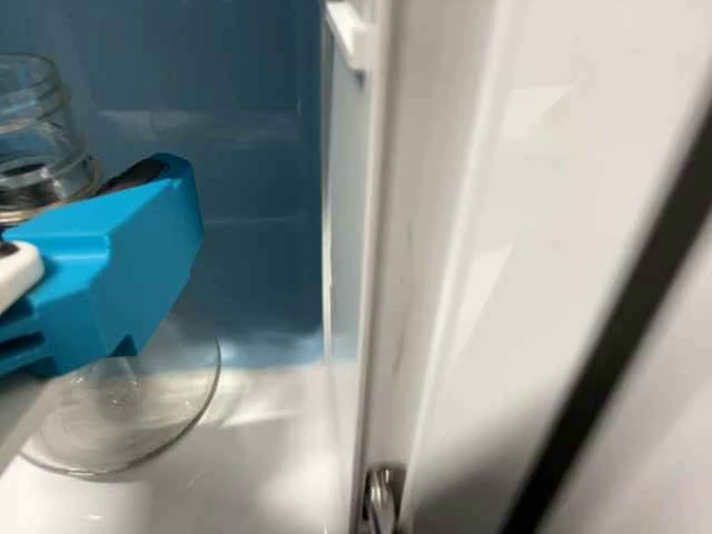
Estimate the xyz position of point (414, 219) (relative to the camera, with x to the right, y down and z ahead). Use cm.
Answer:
(1.1, -0.8, 8.2)

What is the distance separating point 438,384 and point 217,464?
12.4cm

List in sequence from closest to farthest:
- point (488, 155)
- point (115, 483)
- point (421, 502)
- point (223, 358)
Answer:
point (488, 155), point (421, 502), point (115, 483), point (223, 358)

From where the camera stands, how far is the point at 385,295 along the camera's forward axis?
9.4cm

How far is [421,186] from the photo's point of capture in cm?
7.8

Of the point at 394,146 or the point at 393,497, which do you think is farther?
the point at 393,497

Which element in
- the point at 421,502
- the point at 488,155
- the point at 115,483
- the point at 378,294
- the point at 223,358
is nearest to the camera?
the point at 488,155

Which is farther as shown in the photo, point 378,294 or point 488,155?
point 378,294

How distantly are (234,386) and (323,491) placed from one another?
61 mm

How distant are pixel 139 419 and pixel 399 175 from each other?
0.551ft

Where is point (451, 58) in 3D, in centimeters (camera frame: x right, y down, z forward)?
(1.3, -2.8, 6.5)

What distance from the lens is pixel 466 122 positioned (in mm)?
67

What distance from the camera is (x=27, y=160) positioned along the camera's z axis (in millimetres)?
115

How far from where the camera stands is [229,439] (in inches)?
7.55

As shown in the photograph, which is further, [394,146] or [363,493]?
[363,493]

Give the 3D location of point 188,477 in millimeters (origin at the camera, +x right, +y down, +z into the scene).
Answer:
(-60, 78, 181)

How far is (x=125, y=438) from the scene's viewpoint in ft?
0.622

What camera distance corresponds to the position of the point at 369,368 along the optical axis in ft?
0.357

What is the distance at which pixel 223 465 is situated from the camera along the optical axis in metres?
0.184

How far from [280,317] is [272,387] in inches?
1.54

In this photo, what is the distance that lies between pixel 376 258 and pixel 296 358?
143mm

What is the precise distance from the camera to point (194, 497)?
17.5 centimetres
